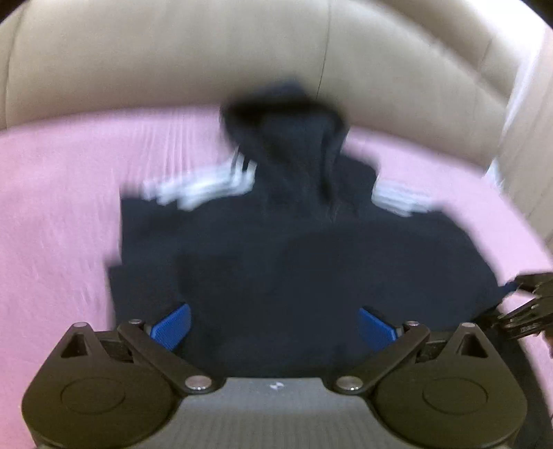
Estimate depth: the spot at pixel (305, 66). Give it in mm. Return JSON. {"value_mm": 384}
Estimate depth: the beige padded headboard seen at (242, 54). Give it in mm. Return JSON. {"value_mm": 344}
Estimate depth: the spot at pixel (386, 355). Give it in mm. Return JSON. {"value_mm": 70}
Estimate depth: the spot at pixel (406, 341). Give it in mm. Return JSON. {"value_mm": 76}
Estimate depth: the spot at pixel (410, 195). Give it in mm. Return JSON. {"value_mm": 355}
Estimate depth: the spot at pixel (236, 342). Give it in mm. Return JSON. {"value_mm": 158}
